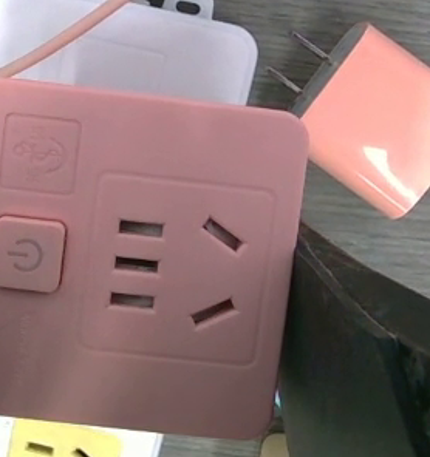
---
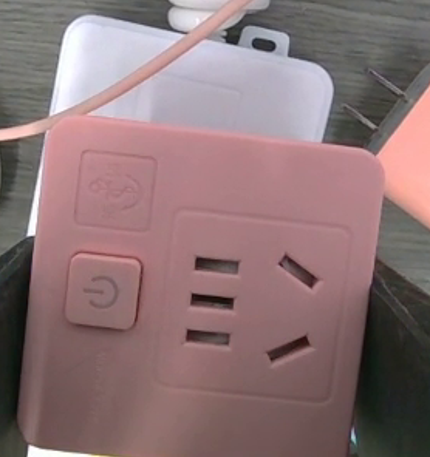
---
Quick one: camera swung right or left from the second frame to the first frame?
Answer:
Right.
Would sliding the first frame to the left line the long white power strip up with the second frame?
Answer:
No.
